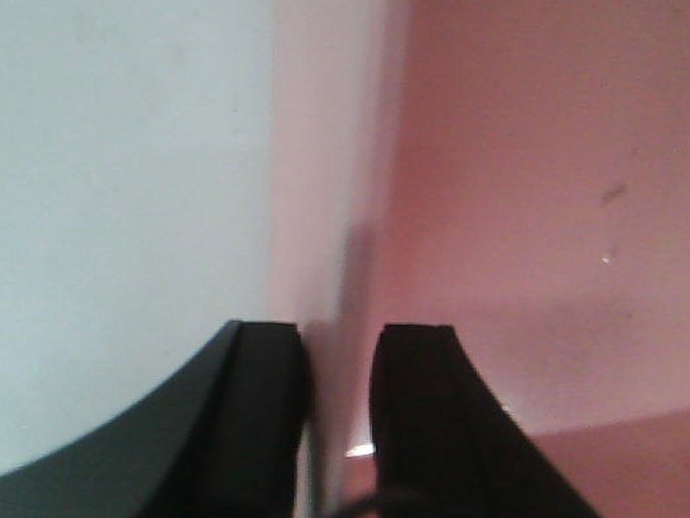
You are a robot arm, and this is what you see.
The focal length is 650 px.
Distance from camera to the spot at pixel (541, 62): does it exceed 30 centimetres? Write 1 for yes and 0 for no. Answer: 0
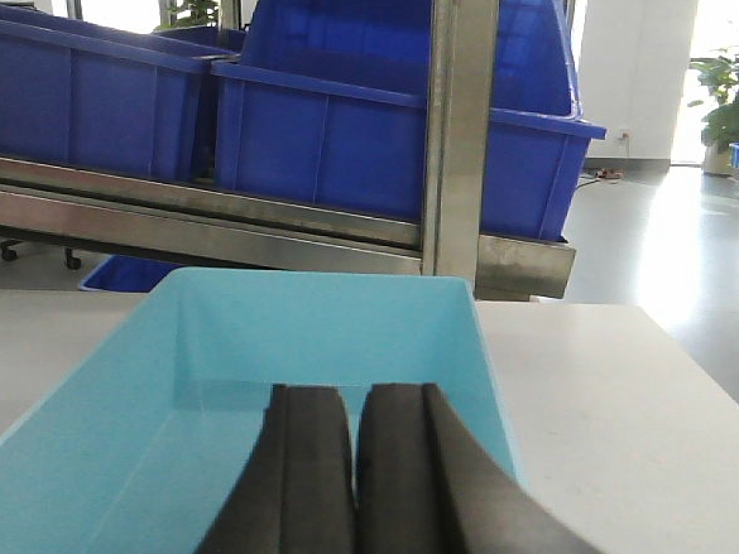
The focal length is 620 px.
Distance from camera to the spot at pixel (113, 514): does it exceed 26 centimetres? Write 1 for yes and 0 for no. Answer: 1
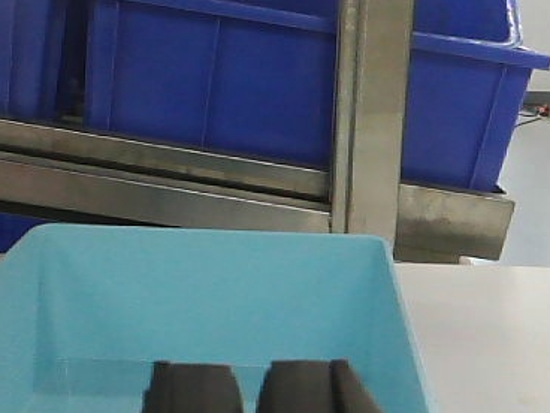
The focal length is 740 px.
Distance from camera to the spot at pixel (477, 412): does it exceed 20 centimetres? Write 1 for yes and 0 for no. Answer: 1
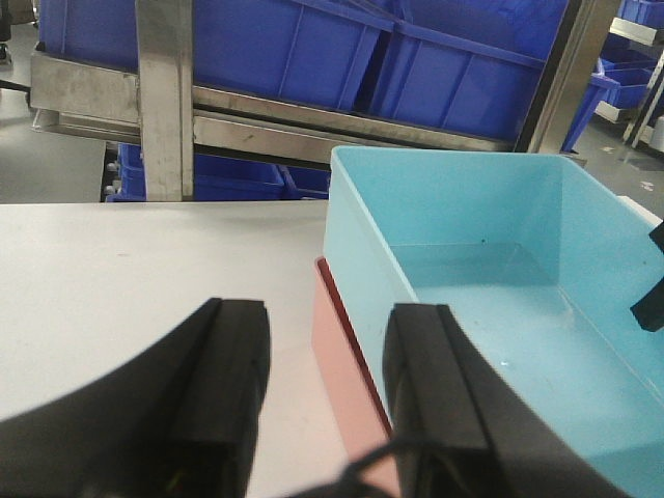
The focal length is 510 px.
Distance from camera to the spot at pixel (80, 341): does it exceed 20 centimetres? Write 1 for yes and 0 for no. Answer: 1
